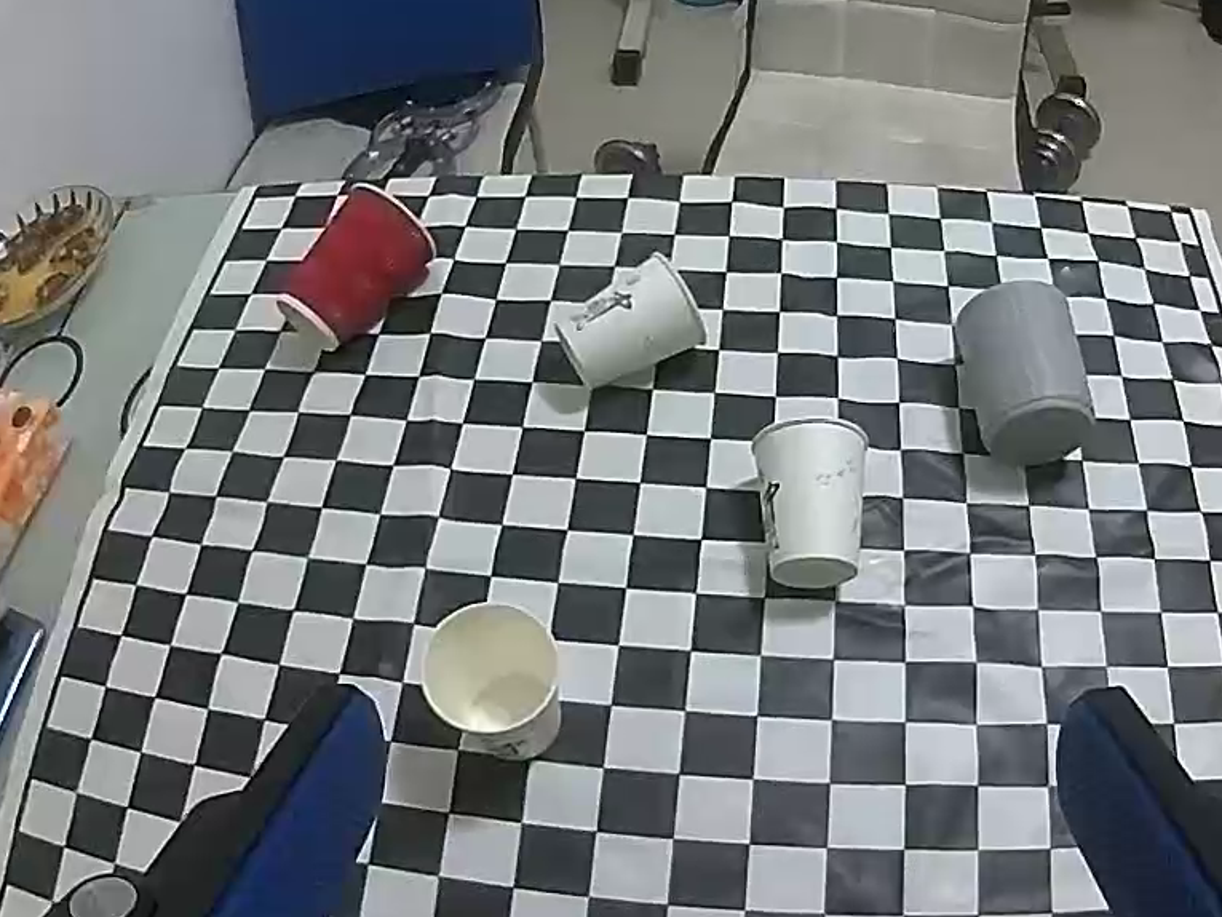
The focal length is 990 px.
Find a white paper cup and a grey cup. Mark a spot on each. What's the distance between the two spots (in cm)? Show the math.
White paper cup: pixel (809, 462), depth: about 58.9 cm
Grey cup: pixel (1023, 368), depth: about 62.2 cm
Difference across the image: about 15.6 cm
Depth difference = 62.2 - 58.9 = 3.3 cm
Total distance = sqrt(difference across the image^2 + depth difference^2) = sqrt(15.6^2 + 3.3^2) = 15.9 cm
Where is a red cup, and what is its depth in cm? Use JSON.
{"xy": [366, 261], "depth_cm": 69.4}
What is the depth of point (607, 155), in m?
1.81
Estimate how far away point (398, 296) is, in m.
0.73
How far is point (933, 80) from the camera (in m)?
1.35
